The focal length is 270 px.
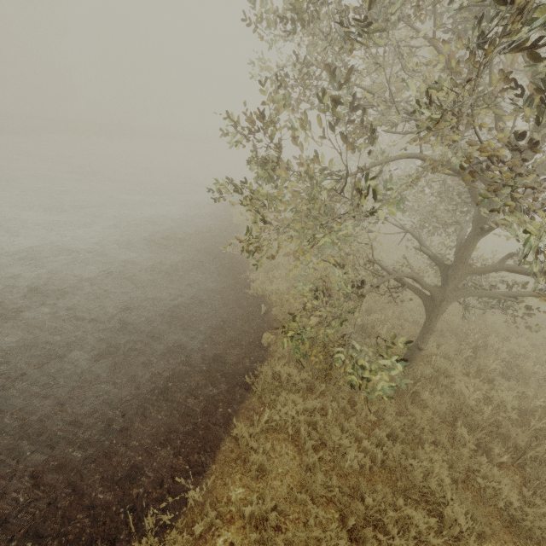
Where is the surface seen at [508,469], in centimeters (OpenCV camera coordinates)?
(438, 366, 507)

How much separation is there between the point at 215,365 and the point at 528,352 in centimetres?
872

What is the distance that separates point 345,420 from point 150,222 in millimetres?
11134

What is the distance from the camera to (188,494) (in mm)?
3729

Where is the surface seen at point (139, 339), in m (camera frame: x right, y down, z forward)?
(-2.99, 1.48, 6.12)

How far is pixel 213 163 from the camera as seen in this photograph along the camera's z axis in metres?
33.2

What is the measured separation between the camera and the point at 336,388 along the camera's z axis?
5.63 m

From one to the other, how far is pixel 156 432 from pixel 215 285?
4.79 meters

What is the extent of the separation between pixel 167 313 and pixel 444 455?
649 cm

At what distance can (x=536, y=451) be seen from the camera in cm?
488

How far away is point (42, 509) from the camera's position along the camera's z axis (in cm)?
337

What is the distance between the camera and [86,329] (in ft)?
19.9

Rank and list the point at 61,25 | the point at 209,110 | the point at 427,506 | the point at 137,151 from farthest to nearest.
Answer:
the point at 209,110 > the point at 61,25 > the point at 137,151 > the point at 427,506

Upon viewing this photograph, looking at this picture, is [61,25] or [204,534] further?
[61,25]

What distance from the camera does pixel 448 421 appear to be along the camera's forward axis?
5781mm

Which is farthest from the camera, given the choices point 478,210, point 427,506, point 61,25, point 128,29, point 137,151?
point 128,29

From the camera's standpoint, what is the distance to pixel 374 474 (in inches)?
177

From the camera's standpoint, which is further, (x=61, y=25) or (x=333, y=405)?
(x=61, y=25)

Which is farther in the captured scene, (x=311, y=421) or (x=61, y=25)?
(x=61, y=25)

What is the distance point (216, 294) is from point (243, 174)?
24.5 m

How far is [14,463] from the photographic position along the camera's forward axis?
3721mm
